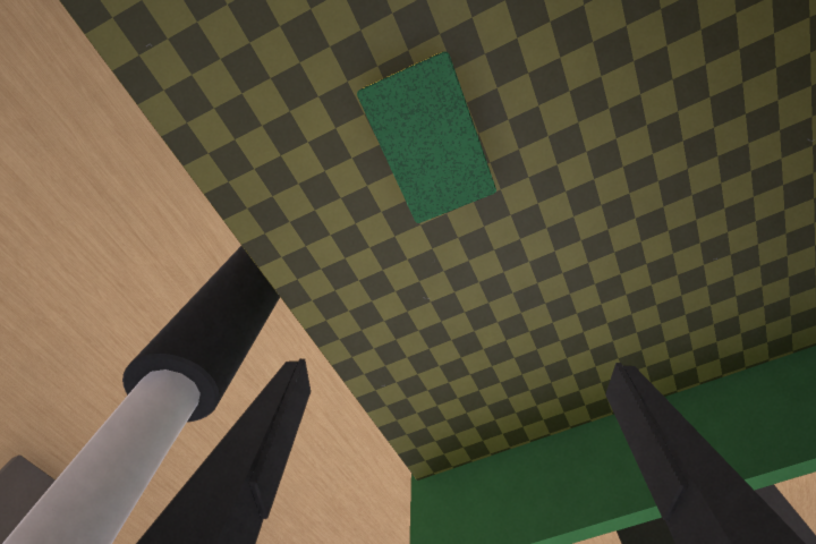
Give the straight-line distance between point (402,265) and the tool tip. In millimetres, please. My estimate: 275 millimetres.
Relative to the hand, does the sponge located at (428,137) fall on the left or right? I'd say left.
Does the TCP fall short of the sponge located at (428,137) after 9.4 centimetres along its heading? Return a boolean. True
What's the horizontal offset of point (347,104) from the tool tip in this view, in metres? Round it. Estimate: 0.07 metres left.
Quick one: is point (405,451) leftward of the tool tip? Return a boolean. True
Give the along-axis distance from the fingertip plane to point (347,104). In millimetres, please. 256 millimetres forward.
